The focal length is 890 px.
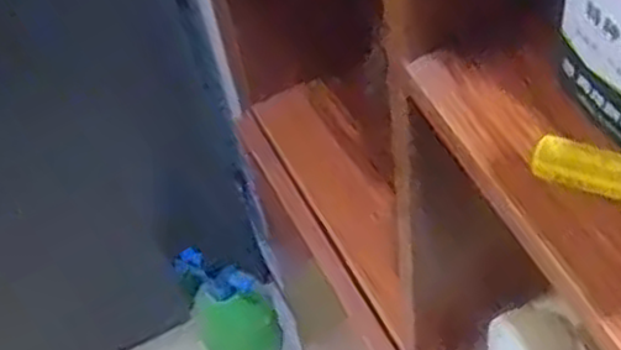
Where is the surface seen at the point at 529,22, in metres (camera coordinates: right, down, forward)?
(0.107, -0.074, 0.429)

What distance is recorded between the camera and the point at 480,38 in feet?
1.412

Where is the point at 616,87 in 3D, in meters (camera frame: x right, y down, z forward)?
(0.129, -0.037, 0.364)

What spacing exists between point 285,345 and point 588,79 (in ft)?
3.936

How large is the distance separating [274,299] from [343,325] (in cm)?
12.4

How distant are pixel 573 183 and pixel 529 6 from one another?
3.96 inches

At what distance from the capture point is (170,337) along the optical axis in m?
1.552

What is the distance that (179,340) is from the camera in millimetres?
1533

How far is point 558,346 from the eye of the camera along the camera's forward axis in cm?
59.9

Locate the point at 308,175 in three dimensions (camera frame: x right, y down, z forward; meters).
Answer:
(-0.002, 0.000, 1.095)

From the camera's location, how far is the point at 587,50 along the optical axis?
0.367 metres

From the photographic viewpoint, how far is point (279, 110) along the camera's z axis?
1011 mm

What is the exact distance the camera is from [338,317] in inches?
58.63

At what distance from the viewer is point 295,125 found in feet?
3.389

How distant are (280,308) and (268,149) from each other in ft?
1.647

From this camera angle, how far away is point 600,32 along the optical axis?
1.166ft
